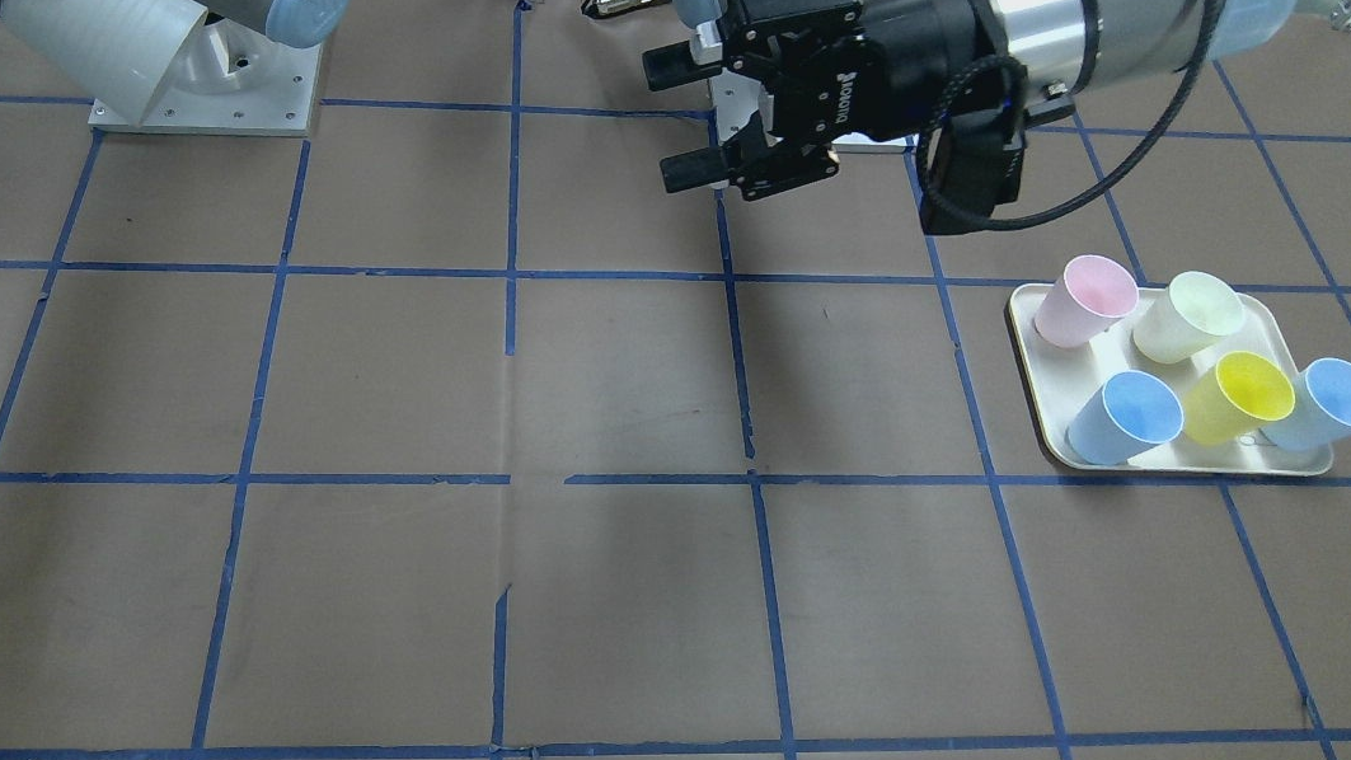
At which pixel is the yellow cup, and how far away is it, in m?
(1243, 390), 0.884 m
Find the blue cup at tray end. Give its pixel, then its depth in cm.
(1335, 397), 87.9 cm
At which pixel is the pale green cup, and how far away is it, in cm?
(1197, 309), 93.1 cm
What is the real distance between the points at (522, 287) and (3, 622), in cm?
56.7
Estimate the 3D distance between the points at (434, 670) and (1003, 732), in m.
0.49
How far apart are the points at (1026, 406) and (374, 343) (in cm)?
67.7
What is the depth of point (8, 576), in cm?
78.6
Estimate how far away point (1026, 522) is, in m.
0.85
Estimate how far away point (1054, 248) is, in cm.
101.7
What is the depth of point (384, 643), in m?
0.77
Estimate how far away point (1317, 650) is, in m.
0.80
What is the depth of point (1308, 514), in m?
0.87
